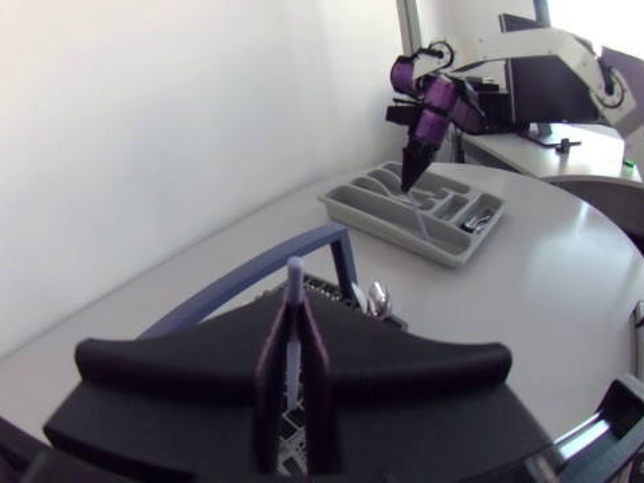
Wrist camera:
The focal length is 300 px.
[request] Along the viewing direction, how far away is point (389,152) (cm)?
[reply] 125.3
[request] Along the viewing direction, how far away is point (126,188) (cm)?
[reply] 52.5
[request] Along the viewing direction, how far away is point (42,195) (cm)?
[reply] 38.5
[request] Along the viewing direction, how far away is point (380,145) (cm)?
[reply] 118.4
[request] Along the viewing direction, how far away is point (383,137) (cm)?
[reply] 118.6
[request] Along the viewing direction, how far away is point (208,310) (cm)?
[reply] 18.1
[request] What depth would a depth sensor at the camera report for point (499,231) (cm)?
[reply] 57.2
